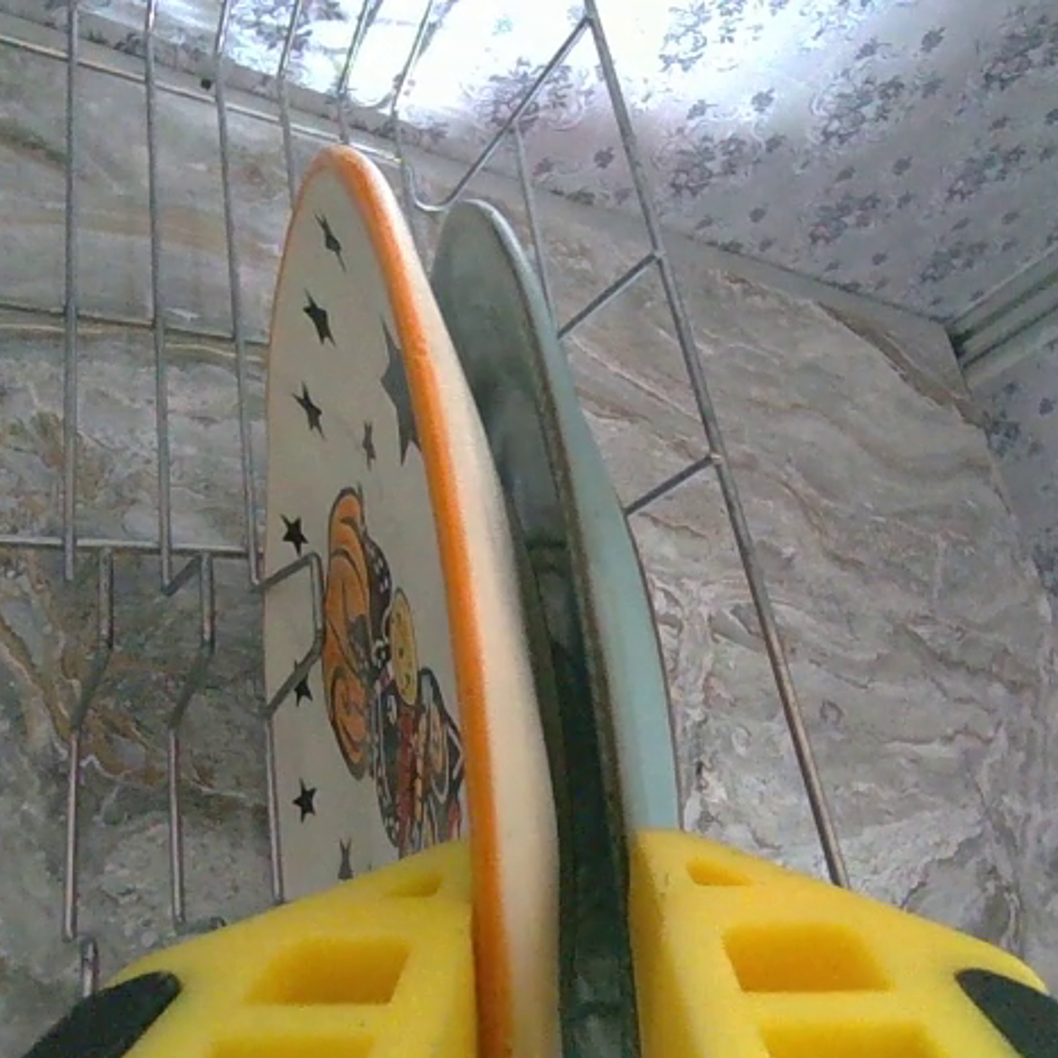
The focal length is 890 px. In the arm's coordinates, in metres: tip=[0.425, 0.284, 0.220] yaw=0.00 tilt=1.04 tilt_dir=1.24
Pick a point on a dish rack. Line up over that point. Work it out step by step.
Dish rack: pixel (71, 340)
Spot straight below the gripper: (570, 879)
Gap right in the picture: about -0.083 m
Gap up in the picture: about 0.189 m
Picture right, in the arm's axes = (cos(yaw), sin(yaw)) = (cos(0.00), sin(0.00)) = (1.000, 0.000)
Picture up, in the arm's axes = (-sin(yaw), cos(yaw)) = (0.000, 1.000)
Move = gap right * picture right + gap up * picture up = -0.083 * (1.000, 0.000) + 0.189 * (0.000, 1.000) = (-0.083, 0.189) m
Goal = tip + move = (0.425, 0.284) + (-0.083, 0.189) = (0.342, 0.473) m
Length of the move = sqrt((-0.083)^2 + 0.189^2) = 0.206 m
Lined up to begin with (within 0.02 m)? 0.206 >= 0.02, so no
